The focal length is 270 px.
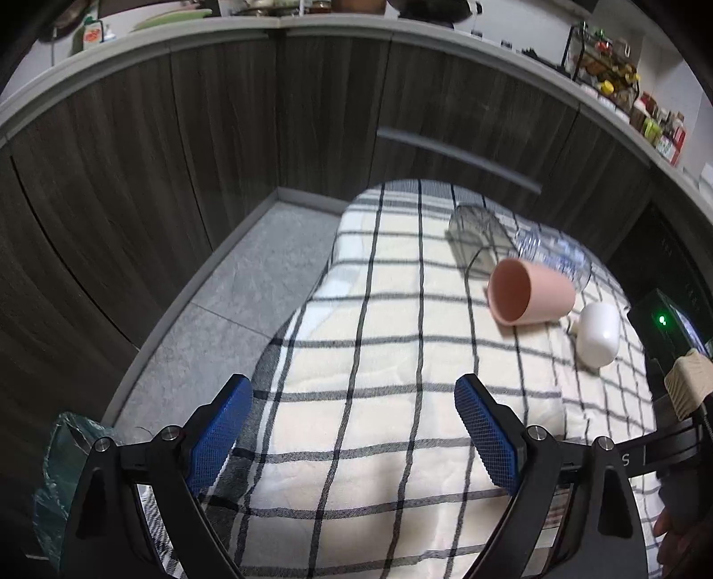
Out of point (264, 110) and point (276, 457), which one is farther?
point (264, 110)

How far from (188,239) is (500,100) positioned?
3.250ft

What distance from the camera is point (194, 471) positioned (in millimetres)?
57

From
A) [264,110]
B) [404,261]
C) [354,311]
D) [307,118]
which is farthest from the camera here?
[307,118]

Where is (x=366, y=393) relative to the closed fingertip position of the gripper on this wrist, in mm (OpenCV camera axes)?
(11, 40, 89)

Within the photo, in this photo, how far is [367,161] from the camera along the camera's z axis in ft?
2.836

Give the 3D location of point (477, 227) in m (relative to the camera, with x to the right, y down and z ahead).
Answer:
(0.148, -0.090, 0.295)

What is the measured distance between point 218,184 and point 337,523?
85.0 cm

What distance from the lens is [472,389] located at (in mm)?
96

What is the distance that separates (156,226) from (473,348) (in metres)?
0.703

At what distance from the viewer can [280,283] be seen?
2.936 ft

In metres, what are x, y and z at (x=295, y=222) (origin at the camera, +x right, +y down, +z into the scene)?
(-0.237, -0.329, 1.071)

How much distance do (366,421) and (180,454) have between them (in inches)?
6.58

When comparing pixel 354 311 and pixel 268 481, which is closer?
pixel 268 481

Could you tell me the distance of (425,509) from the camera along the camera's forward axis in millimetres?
163

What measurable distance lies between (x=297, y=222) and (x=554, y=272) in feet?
3.234

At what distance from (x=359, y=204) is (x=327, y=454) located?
0.323 m

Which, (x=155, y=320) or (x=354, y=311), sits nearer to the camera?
(x=354, y=311)

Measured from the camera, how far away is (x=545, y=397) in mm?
228

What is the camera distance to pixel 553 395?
0.229 m

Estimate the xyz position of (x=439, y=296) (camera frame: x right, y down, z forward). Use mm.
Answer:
(94, -7, 291)

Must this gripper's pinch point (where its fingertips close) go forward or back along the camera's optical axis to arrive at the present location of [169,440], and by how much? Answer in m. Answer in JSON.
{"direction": "back", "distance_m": 0.069}

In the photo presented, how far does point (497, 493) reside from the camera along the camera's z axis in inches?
6.67

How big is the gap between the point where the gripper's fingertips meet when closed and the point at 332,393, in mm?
97

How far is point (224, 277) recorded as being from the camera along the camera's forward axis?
0.875m

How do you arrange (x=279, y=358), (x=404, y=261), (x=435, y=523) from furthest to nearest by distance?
1. (x=404, y=261)
2. (x=279, y=358)
3. (x=435, y=523)

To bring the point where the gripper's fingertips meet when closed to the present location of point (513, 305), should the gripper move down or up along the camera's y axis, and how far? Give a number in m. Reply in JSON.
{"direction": "up", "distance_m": 0.032}
